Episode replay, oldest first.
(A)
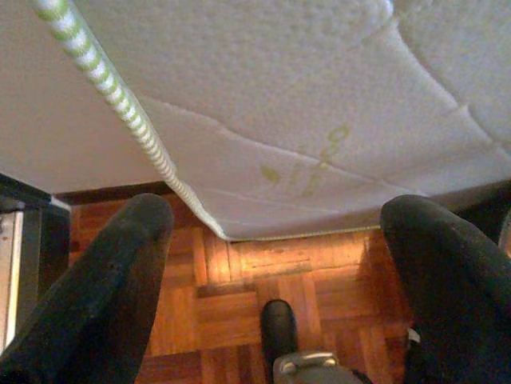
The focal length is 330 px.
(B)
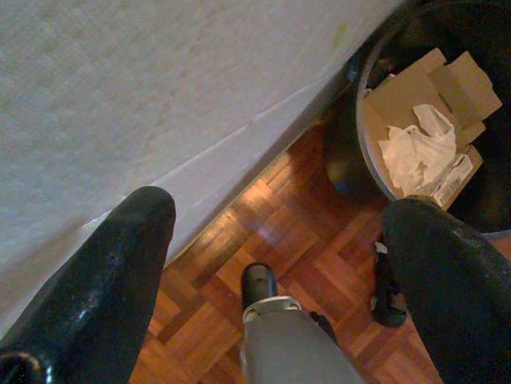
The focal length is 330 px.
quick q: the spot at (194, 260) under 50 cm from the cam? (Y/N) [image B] N
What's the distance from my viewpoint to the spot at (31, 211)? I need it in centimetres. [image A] 62.8 cm
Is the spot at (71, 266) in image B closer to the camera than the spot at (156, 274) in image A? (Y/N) Y
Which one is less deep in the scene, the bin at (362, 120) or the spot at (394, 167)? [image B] the bin at (362, 120)
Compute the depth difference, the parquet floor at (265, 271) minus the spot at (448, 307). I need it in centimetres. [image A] 60.3 cm
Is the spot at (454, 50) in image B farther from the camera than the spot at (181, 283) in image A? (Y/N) N
